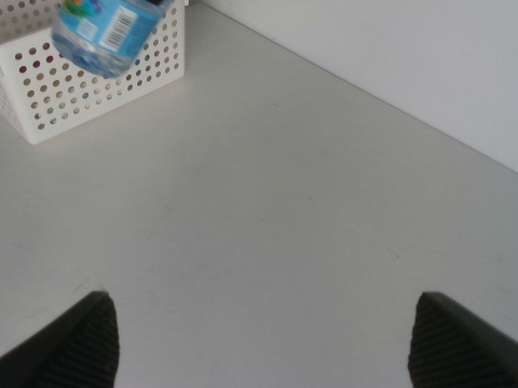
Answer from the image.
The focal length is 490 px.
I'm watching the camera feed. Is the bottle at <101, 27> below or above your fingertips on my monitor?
In the picture, the bottle at <101, 27> is above the fingertips.

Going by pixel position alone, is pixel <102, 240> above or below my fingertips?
Pixel <102, 240> appears above the fingertips in the picture.

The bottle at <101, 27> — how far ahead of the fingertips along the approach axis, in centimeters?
Counting only the direction the gripper points, the bottle at <101, 27> is ahead of the jaw tips by 28.4 centimeters.

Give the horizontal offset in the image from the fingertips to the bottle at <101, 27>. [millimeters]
The left-right offset of the bottle at <101, 27> with respect to the end effector is 112 millimeters to the left.

